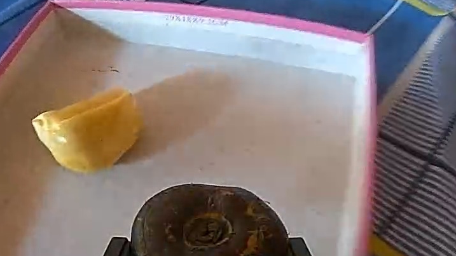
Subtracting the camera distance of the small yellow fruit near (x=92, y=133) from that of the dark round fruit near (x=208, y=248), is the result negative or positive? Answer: Negative
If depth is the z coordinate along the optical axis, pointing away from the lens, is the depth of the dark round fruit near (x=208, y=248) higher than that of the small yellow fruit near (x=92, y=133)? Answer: No
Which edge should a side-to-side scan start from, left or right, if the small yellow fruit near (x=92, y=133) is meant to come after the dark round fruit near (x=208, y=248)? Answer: Right
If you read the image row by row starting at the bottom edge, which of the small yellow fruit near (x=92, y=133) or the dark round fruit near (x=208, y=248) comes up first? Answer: The dark round fruit
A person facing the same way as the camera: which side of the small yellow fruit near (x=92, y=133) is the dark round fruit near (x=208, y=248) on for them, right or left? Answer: Right
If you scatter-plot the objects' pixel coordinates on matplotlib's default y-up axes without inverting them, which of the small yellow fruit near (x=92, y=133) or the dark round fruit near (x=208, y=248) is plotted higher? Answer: The dark round fruit
